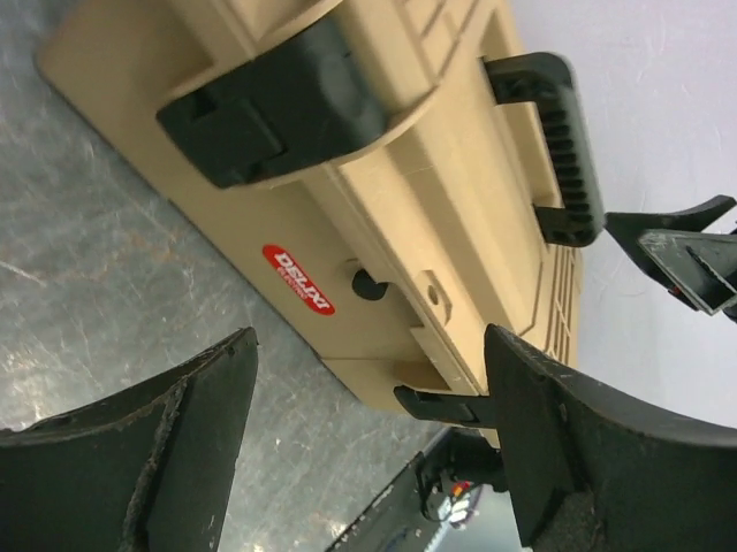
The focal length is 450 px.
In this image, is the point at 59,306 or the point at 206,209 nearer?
the point at 59,306

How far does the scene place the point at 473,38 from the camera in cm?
25.3

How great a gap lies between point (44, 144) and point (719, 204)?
545mm

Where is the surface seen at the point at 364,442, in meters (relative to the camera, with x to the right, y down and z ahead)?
(-0.012, 0.180, 0.491)

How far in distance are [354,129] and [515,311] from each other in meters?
0.167

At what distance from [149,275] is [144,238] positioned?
26 mm

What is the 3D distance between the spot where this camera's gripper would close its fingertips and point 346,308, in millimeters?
195

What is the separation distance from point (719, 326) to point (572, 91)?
2.132 feet

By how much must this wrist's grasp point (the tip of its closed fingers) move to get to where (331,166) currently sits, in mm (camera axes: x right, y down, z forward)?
(-18, -70, 53)

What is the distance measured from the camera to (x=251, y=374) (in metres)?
0.140

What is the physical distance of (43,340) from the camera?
25.3cm

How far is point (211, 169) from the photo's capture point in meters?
0.229

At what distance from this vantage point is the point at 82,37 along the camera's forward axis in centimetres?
22.5

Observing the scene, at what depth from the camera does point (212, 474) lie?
10.6 centimetres

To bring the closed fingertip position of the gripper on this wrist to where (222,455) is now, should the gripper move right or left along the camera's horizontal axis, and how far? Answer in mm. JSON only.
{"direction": "left", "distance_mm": 37}

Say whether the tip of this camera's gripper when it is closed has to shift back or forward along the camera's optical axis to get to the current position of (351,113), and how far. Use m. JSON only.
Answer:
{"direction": "forward", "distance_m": 0.033}

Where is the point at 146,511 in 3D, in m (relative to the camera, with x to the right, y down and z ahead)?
(-0.039, 0.040, 0.076)

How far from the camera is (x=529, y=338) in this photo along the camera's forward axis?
0.989 ft

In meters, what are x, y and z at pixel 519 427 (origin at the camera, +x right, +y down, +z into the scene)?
(0.036, 0.037, 0.111)

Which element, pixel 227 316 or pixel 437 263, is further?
pixel 227 316

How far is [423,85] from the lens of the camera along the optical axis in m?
0.196

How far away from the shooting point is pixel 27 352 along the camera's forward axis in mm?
246

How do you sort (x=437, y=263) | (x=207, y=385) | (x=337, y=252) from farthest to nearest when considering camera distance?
(x=337, y=252) → (x=437, y=263) → (x=207, y=385)

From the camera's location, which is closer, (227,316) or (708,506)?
(708,506)

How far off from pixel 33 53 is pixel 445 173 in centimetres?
25.2

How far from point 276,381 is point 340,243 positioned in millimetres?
172

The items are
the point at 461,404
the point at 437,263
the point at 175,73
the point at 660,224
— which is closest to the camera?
the point at 175,73
